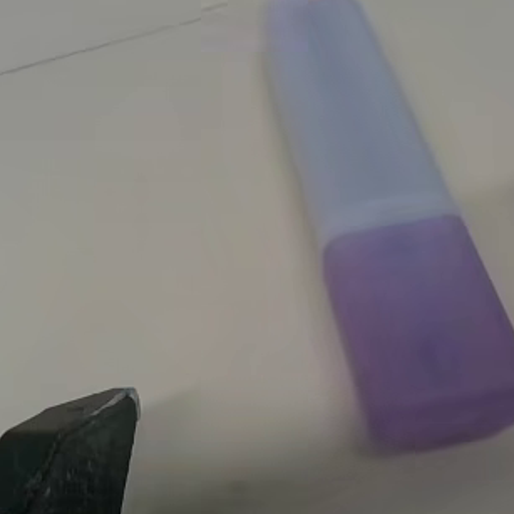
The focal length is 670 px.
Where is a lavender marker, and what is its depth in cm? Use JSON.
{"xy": [439, 367], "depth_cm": 10.0}
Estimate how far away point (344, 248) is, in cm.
11.7
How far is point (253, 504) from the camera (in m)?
0.11
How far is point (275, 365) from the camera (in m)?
0.12
